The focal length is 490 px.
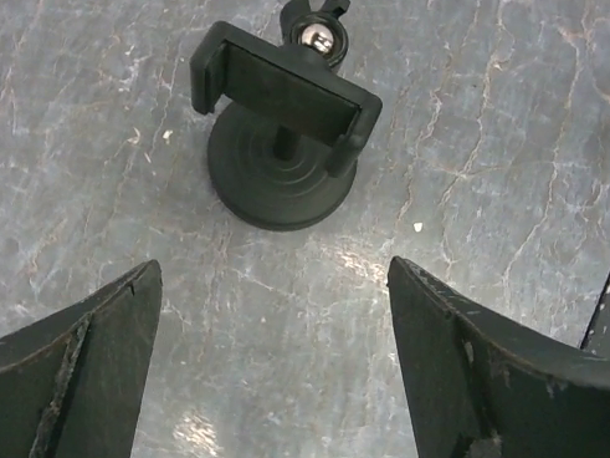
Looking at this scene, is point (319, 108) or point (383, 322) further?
point (383, 322)

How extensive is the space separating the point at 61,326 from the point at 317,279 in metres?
0.275

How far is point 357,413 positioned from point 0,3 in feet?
1.355

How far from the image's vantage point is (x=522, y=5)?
0.422 metres

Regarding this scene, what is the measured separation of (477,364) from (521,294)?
0.324 metres

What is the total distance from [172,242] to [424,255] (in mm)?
188

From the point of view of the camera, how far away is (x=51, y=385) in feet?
0.252

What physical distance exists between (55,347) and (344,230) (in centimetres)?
29.7

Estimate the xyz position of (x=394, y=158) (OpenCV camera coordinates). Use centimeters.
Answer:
(7.0, -5.5, 38.3)

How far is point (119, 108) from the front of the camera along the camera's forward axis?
14.21 inches

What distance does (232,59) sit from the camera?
184mm

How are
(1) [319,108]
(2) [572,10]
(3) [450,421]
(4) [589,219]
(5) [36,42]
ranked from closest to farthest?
(3) [450,421]
(1) [319,108]
(5) [36,42]
(4) [589,219]
(2) [572,10]

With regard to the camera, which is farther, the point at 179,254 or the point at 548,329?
the point at 548,329

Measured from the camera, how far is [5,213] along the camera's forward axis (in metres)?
0.338

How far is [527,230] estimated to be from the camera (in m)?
0.388

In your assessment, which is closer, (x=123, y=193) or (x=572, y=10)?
(x=123, y=193)

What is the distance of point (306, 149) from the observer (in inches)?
14.06

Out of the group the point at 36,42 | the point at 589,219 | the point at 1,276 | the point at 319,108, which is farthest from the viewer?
the point at 589,219

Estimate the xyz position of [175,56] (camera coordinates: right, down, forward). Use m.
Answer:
(-0.102, -0.136, 0.374)

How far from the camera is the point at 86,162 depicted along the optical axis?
35.1cm

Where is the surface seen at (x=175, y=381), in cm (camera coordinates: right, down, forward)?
(-8.9, 10.5, 33.6)

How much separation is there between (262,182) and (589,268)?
263 millimetres

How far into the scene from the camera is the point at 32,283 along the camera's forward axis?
0.333m
